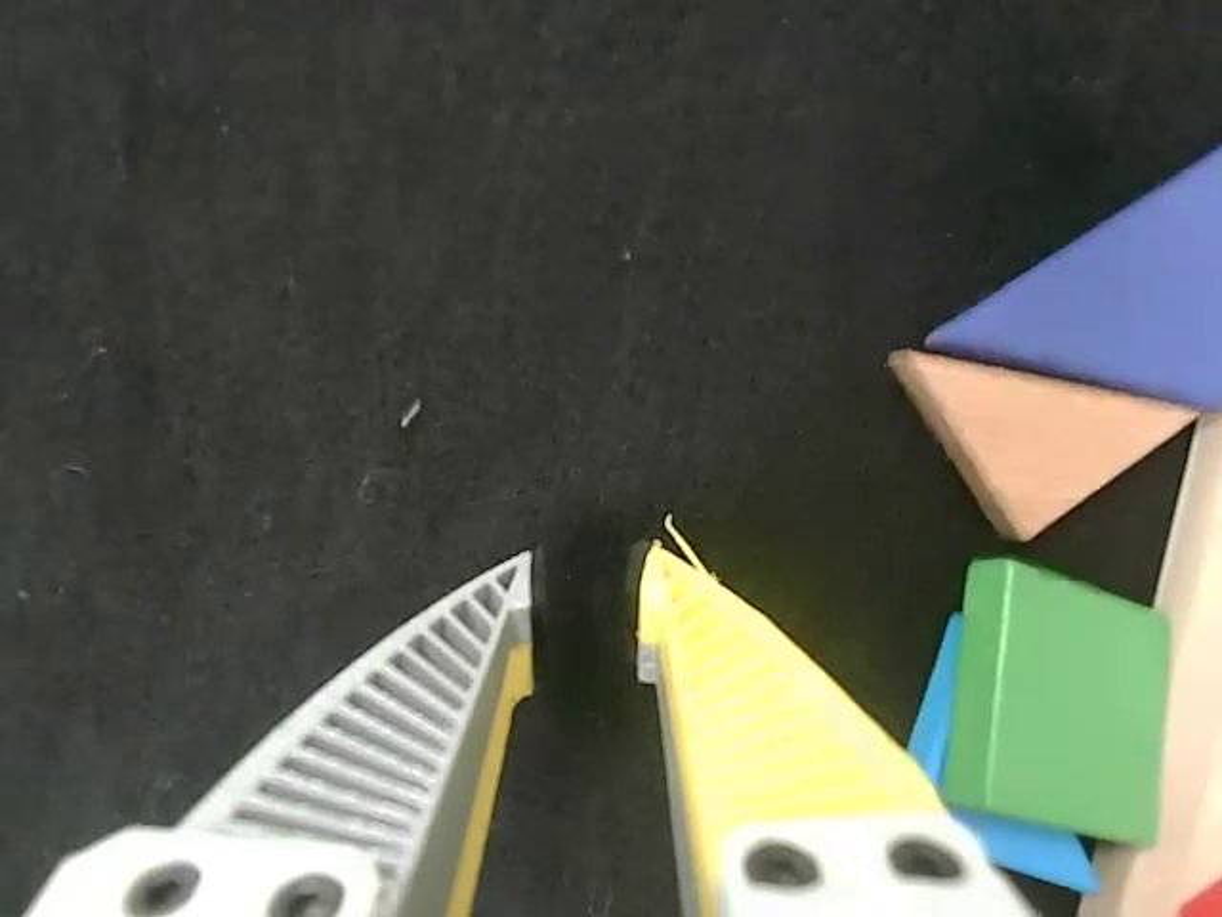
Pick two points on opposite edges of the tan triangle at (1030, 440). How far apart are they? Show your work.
True size ≈ 2.5 cm
Opposite edges: (1011, 538), (1044, 377)
Size in the image = sqrt((1044 - 1011)^2 + (538 - 377)^2) = 164 px
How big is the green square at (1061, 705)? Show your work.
True size ≈ 3.5 cm
Opposite edges: (1048, 824), (1075, 582)
Size in the image = sqrt((1075 - 1048)^2 + (824 - 582)^2) = 244 px
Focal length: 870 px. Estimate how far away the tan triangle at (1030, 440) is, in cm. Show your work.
Distance = focal length * true size / size in the image = 870 * 2.5 / 164 = 13.3 cm
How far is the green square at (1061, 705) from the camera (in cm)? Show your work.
Distance = focal length * true size / size in the image = 870 * 3.5 / 244 = 12.5 cm
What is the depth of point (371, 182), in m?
0.134
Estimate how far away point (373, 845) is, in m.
0.078
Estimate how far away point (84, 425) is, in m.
0.132
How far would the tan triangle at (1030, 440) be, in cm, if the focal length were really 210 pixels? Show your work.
Distance = focal length * true size / size in the image = 210 * 2.5 / 164 = 3.2 cm
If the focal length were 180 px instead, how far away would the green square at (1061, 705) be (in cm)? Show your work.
Distance = focal length * true size / size in the image = 180 * 3.5 / 244 = 2.6 cm
